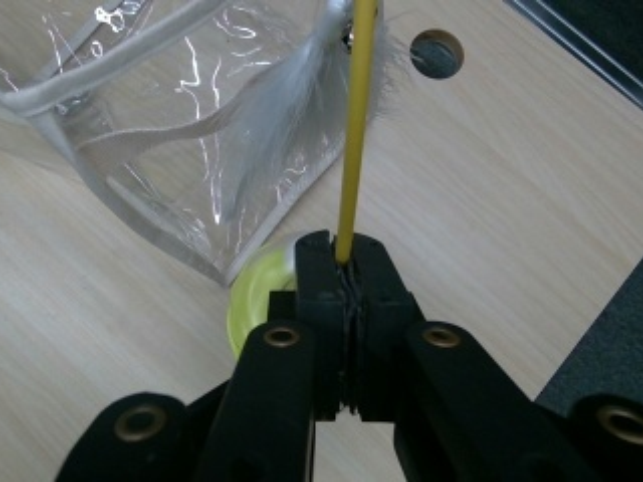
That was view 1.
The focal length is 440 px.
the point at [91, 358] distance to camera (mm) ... 338
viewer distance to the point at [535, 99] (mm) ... 400
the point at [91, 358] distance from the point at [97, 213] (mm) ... 118
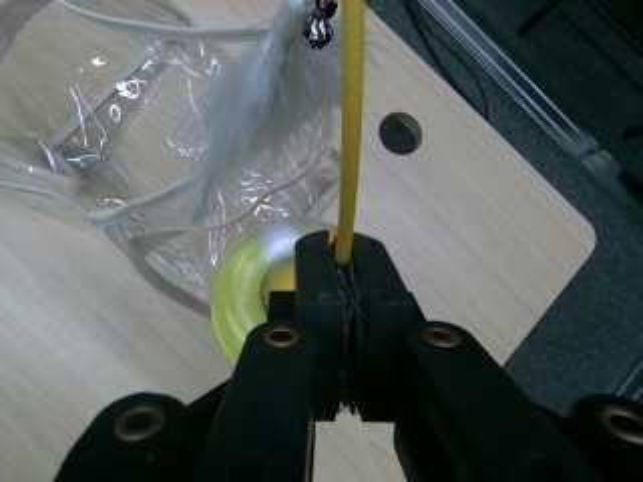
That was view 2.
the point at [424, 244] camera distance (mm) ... 473
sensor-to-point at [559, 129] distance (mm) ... 1248
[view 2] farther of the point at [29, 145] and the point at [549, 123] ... point at [549, 123]
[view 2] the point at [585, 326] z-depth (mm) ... 1183
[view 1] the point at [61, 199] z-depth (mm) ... 354
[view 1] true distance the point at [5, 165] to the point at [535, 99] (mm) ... 467
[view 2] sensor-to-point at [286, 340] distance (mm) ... 75
